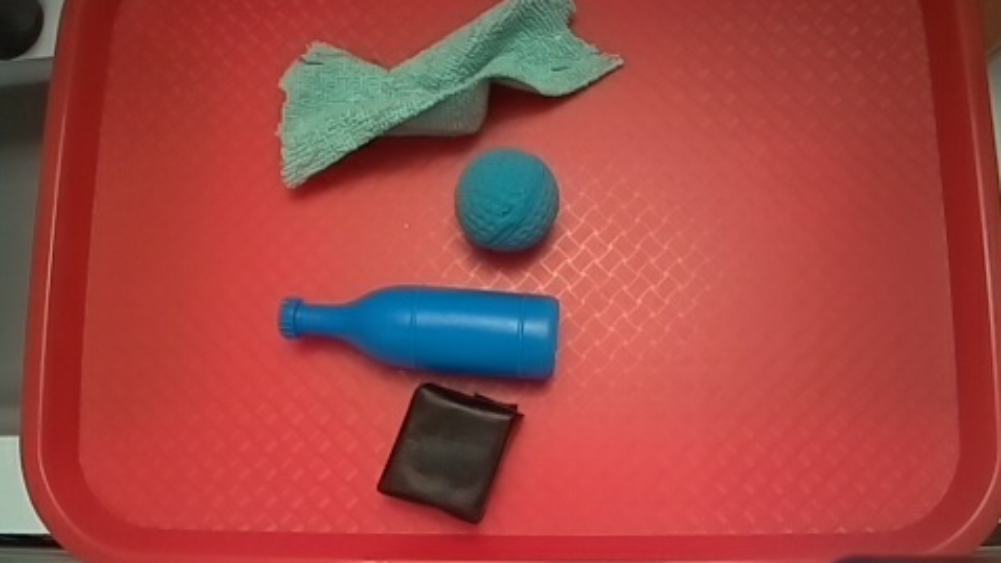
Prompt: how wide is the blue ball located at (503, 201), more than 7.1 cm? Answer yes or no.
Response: no

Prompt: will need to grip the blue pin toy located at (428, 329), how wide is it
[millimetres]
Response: Around 31 mm across.

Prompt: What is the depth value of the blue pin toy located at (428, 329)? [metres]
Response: Maybe 0.266 m.

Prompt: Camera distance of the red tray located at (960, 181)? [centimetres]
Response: About 28.4 cm.

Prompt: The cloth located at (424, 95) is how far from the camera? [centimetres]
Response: Roughly 27.6 cm.

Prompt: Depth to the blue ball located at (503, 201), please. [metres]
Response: Its depth is about 0.259 m.

